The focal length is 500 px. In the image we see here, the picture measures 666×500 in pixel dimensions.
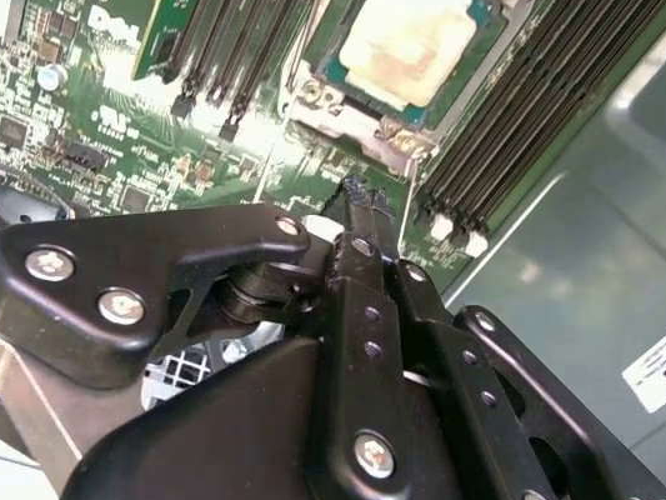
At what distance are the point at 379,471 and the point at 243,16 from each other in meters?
0.177

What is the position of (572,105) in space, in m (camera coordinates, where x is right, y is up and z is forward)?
(0.103, 0.062, 0.213)

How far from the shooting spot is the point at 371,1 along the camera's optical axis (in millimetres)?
182

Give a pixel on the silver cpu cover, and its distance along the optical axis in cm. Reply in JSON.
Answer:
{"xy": [362, 114], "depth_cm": 20.9}

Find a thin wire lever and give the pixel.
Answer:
(409,195)

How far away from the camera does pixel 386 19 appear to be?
0.608 feet

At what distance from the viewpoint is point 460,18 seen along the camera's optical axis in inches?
7.35

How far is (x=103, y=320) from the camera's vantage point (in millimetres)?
65

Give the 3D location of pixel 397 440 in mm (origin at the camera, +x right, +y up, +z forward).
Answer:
(9, -26, 67)

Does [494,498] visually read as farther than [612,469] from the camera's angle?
No

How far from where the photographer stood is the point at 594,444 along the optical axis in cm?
9.4

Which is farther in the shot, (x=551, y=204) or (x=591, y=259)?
(x=551, y=204)

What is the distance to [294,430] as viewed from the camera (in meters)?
0.068

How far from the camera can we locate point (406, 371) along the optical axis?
10.4 cm

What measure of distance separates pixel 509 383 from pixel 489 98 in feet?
0.462

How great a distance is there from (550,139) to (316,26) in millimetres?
113

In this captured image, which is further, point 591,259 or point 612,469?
point 591,259

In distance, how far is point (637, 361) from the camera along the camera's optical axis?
15.7 centimetres

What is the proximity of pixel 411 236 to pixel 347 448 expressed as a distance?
0.194 metres
